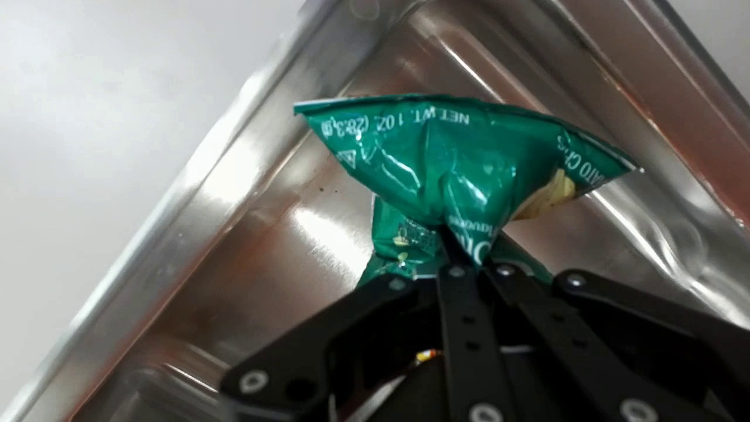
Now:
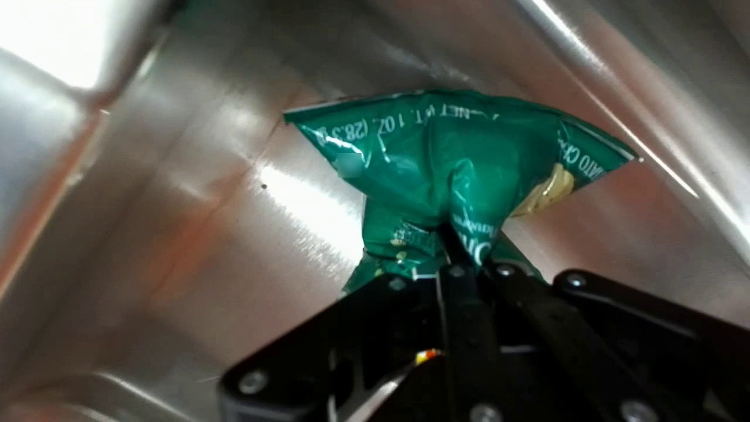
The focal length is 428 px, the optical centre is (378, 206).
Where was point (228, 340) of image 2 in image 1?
[289, 296]
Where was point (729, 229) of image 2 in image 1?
[612, 217]
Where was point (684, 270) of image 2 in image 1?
[588, 244]
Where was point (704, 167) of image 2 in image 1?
hidden
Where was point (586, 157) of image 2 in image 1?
moved
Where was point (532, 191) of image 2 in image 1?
on the gripper
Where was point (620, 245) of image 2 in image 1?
[545, 227]
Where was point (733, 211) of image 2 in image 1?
[612, 206]
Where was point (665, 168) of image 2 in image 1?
hidden
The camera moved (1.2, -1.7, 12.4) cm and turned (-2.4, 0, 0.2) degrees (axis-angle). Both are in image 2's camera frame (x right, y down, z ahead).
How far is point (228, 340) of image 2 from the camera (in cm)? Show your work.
Match in image 1: (289, 296)
Lens distortion: small
Without the rotation = (289, 296) rotated by (2.4, 0, -0.2) degrees = (290, 278)
Parallax in x = 290 - 228 = 62 px
Pixels from centre = 290 - 378 = -88 px
Depth = (focal length * move right - pixels from centre * move ahead) / parallax = (428 * 1.2 - (-88) * 12.4) / 62 = (513.6 - (-1091.2)) / 62 = 1604.8 / 62 = 25.9 cm
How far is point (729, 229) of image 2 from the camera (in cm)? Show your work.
Match in image 1: (612, 217)
Lens distortion: small
Without the rotation = (612, 217) rotated by (2.4, 0, -0.2) degrees = (612, 198)
Parallax in x = 612 - 729 = -117 px
Pixels from centre = 612 - 378 = 234 px
Depth = (focal length * move right - pixels from centre * move ahead) / parallax = (428 * 1.2 - 234 * 12.4) / (-117) = (513.6 - 2901.6) / (-117) = -2388 / (-117) = 20.4 cm
